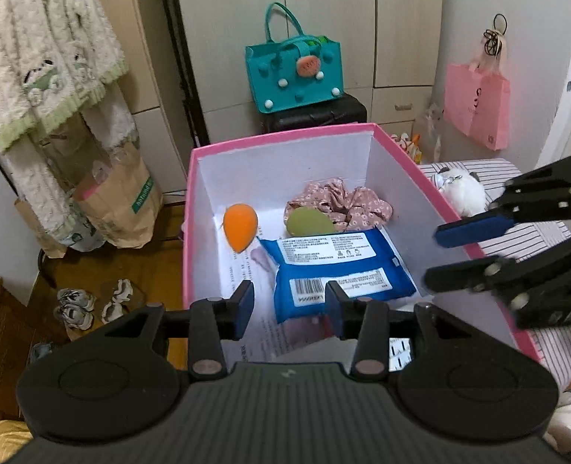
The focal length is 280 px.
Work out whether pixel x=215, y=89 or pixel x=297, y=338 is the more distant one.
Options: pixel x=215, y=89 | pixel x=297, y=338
pixel x=215, y=89
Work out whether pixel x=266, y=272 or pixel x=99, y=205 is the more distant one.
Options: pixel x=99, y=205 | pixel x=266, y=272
pixel x=99, y=205
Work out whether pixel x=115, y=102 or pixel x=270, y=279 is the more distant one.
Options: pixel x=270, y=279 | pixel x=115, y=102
pixel x=115, y=102
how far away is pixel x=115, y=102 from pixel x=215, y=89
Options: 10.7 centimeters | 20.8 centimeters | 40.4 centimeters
40.4 centimeters
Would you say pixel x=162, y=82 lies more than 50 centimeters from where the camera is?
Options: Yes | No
Yes
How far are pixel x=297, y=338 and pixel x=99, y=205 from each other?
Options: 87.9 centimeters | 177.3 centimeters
87.9 centimeters
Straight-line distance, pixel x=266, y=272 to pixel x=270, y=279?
1.2 centimeters.
